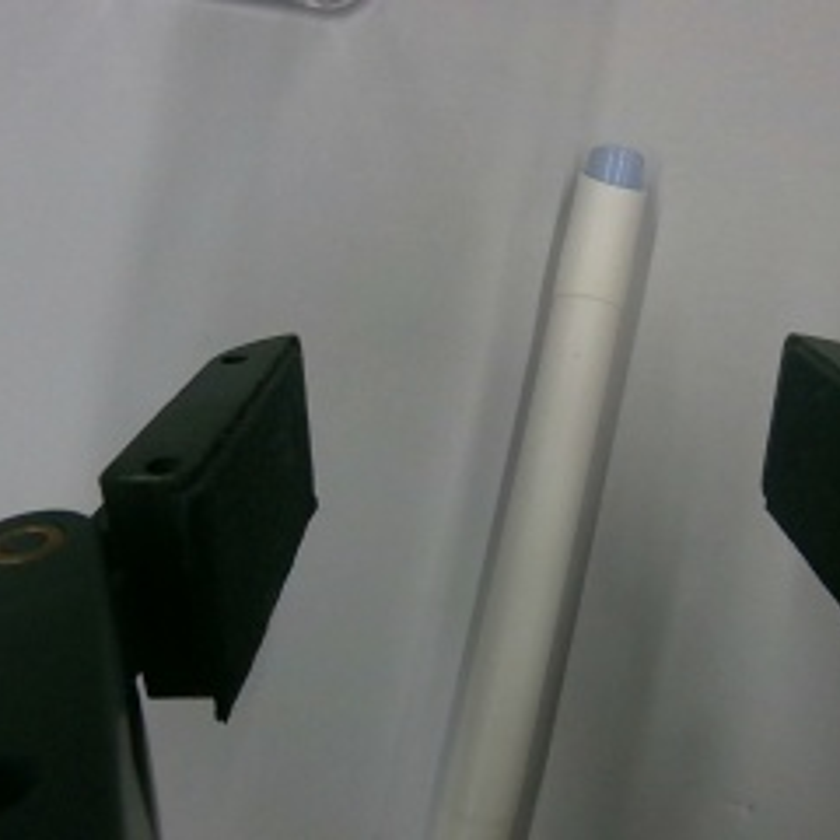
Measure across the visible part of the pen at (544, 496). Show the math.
Physical size ≈ 1.6 cm
Opposite edges: (505, 488), (591, 506)
Apparent size = √((591 − 505)² + (506 − 488)²) = 88 px
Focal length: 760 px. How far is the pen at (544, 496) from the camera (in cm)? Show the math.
Depth = focal length × physical size / apparent size = 760 × 1.6 / 88 = 13.8 cm
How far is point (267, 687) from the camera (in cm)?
14.9
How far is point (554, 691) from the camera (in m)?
0.144
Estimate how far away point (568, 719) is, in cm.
14.3
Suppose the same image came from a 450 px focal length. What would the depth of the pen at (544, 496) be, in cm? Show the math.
Depth = focal length × physical size / apparent size = 450 × 1.6 / 88 = 8.2 cm
